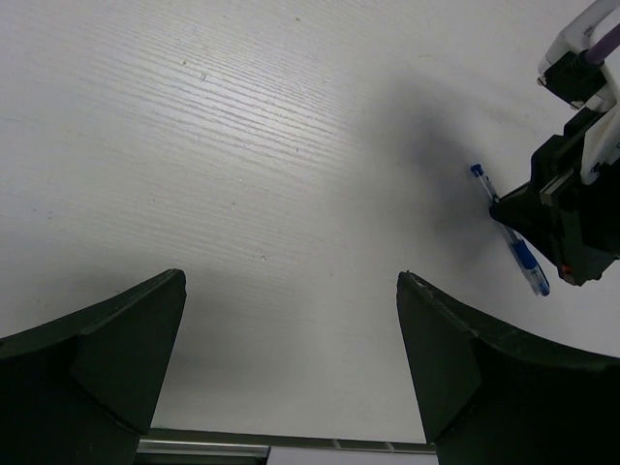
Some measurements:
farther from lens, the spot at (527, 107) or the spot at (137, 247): The spot at (527, 107).
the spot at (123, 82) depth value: 9 inches.
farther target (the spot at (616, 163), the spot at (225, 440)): The spot at (225, 440).
